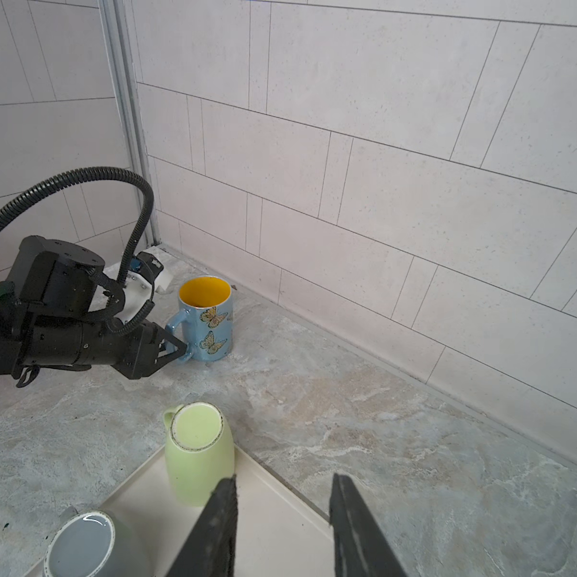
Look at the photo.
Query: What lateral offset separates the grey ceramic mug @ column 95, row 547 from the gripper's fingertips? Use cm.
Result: Left 15.4cm
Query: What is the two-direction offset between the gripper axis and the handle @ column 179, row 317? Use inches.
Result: Left 5.9in; down 5.5in
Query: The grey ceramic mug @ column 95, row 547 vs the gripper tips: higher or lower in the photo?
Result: Lower
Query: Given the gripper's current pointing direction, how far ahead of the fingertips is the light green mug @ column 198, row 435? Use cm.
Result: 19.4cm
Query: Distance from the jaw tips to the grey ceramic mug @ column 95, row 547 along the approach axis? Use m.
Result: 0.098m
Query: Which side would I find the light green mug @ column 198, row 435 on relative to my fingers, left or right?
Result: Left
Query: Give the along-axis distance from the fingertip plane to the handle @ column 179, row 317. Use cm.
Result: 36.8cm
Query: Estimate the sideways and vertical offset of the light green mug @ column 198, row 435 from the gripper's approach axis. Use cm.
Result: Left 8.7cm; down 18.1cm
